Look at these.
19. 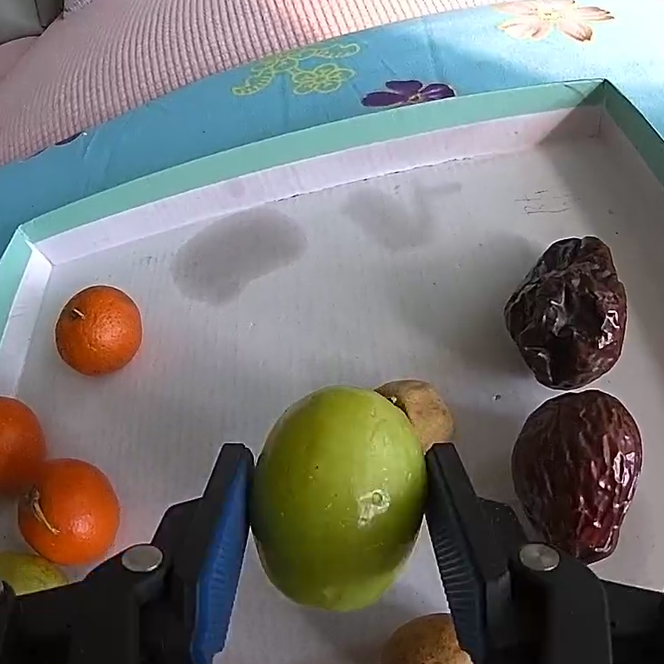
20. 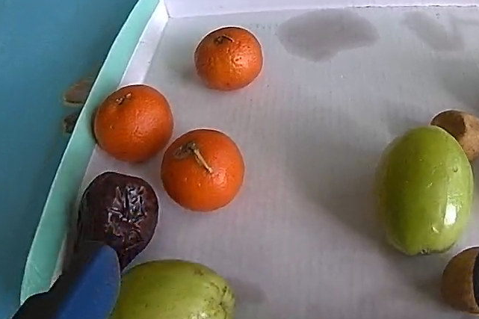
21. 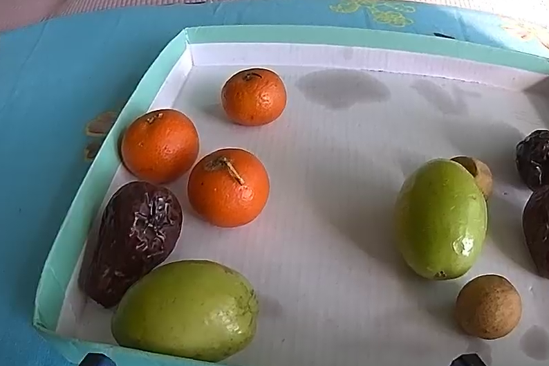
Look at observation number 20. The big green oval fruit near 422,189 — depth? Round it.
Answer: 16 centimetres.
